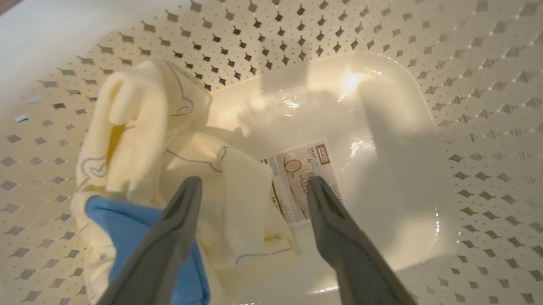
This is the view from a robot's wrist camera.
Q: Please determine how far apart the point at 273,80 and the point at 403,184 are. Answer in cm. Digits only.
A: 13.2
Q: Please determine how far apart the point at 3,218 and the point at 300,271 are. Answer in cm. Digits only.
A: 22.0
Q: Please determine how far apart the point at 395,113 and the point at 32,271 are. Answer in cm. Digits only.
A: 29.9
